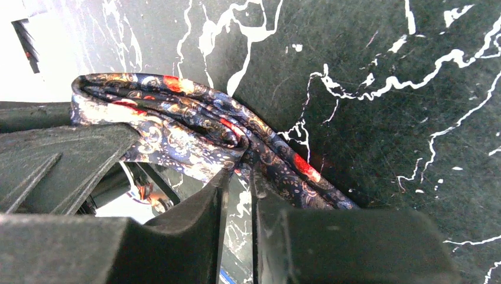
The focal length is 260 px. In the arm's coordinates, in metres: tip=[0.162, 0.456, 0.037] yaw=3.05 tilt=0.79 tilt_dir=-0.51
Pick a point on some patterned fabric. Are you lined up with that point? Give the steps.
Patterned fabric: at (204, 135)
Spot straight below the gripper: (241, 172)
Offset right in the picture: about -0.015 m
Offset up in the picture: about 0.025 m
Picture right, in the arm's axes = (cos(yaw), sin(yaw)) = (cos(3.05), sin(3.05)) = (-0.996, 0.091)
Picture up, in the arm's axes = (-sin(yaw), cos(yaw)) = (-0.091, -0.996)
Move = offset right * picture right + offset up * picture up = -0.015 * (-0.996, 0.091) + 0.025 * (-0.091, -0.996) = (0.013, -0.026) m
Target = tip + move = (0.162, 0.456) + (0.013, -0.026) = (0.175, 0.430) m
Length of the move = sqrt(0.013^2 + (-0.026)^2) = 0.029 m
Lined up (within 0.02 m)? 0.029 >= 0.02, so no
